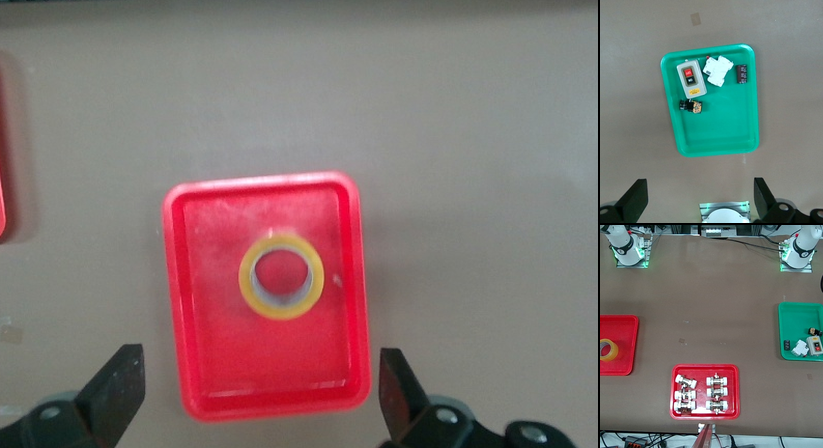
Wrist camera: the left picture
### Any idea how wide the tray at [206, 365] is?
26.6 centimeters wide.

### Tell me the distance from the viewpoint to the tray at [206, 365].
It's 58.0 centimeters away.

